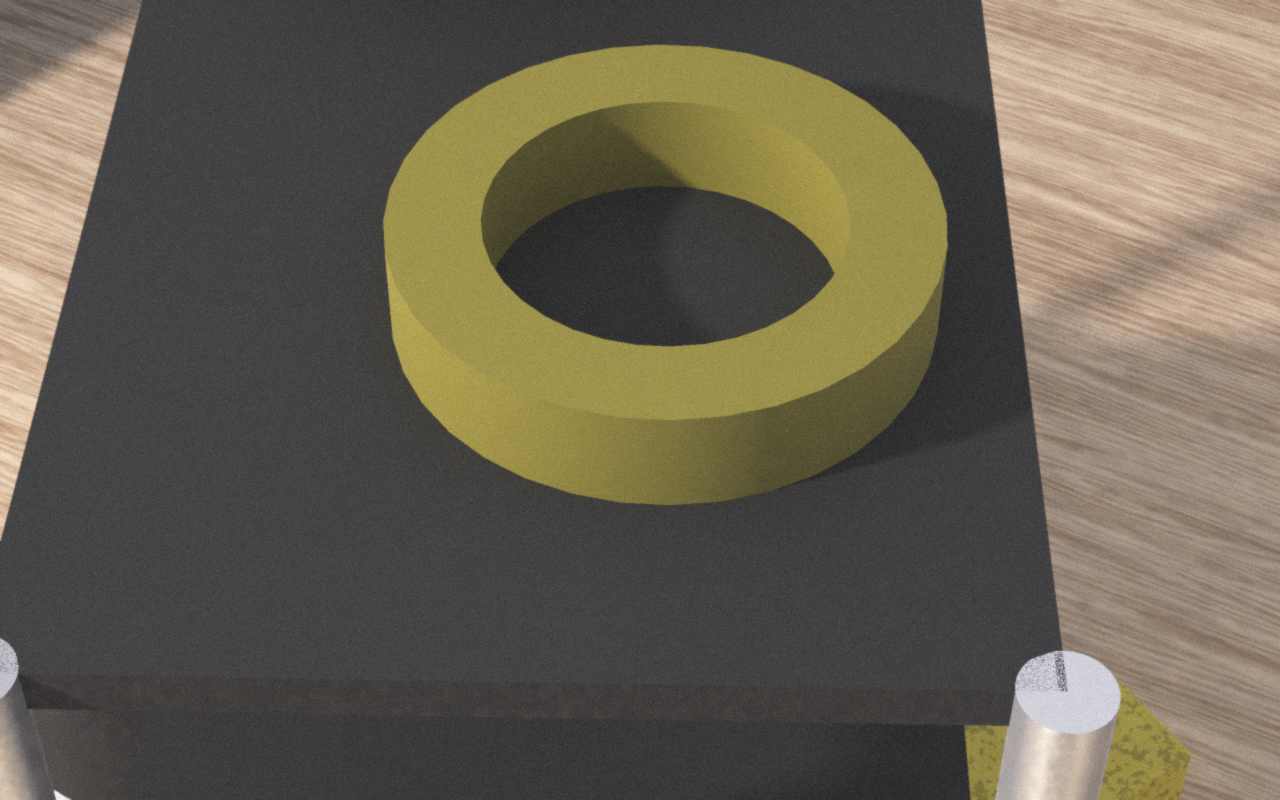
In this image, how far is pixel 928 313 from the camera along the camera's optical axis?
1.662ft

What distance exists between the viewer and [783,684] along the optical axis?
465mm

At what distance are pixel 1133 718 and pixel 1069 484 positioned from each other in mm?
178

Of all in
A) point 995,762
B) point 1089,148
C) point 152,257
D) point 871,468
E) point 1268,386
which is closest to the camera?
point 871,468

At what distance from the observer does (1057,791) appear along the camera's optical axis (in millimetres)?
470

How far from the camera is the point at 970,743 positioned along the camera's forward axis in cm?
107.8

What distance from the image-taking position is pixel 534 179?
54.6 cm

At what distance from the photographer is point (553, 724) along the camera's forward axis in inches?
24.58

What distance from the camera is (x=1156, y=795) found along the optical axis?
3.544 ft

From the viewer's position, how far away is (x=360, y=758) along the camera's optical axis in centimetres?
61.7

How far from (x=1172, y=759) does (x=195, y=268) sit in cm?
64.4

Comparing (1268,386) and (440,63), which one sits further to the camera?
(1268,386)

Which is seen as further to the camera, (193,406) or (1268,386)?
(1268,386)

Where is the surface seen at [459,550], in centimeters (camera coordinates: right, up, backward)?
(-3.5, -2.9, -48.8)

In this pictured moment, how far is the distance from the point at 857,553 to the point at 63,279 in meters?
0.924

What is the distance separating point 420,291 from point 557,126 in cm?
5.9

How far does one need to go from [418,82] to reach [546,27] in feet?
0.119

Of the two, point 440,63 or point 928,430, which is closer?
point 928,430

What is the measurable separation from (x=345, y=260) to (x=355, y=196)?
0.021m

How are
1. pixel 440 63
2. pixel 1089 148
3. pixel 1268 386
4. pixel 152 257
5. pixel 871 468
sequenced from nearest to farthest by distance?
pixel 871 468
pixel 152 257
pixel 440 63
pixel 1268 386
pixel 1089 148

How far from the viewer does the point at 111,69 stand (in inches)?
57.68

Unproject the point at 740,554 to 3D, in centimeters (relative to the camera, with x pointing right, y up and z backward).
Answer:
(1.9, -3.0, -48.8)

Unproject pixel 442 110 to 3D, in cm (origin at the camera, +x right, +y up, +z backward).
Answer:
(-4.6, 6.7, -58.2)
